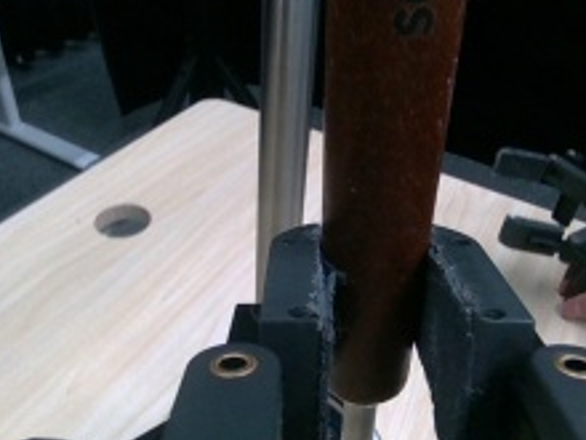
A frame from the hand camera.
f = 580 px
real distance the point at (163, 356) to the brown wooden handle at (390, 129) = 37.1 centimetres
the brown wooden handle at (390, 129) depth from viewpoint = 8.1 centimetres
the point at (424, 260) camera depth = 9.5 centimetres
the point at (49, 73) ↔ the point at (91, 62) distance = 17.0 centimetres
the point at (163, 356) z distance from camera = 41.9 centimetres
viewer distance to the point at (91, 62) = 231.5 centimetres
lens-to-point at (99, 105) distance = 206.1 centimetres
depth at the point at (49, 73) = 222.5 centimetres
